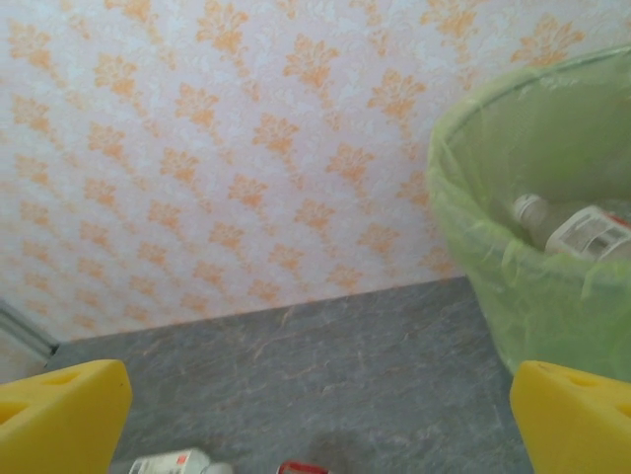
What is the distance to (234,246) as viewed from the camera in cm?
58.1

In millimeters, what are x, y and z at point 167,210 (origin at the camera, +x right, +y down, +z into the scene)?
(-220, -33, 555)

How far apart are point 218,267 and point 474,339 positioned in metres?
0.389

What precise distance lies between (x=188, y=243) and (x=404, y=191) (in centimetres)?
33.4

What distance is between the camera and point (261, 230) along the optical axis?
554 millimetres

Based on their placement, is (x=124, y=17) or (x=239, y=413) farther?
(x=239, y=413)

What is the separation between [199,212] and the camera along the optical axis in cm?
54.8

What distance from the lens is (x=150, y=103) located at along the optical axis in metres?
0.446

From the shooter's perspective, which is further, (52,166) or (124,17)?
(52,166)

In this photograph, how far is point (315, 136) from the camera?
446 mm

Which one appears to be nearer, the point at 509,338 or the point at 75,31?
the point at 509,338

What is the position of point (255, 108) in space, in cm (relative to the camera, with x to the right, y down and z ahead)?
(-7.2, -14.1, 43.3)

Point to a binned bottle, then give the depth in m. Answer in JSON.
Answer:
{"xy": [582, 232], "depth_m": 0.310}

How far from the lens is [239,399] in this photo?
1.780ft

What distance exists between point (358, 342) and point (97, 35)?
482mm

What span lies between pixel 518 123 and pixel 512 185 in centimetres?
6.2

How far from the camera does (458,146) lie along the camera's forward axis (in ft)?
1.049

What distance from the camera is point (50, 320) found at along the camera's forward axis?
2.629 feet
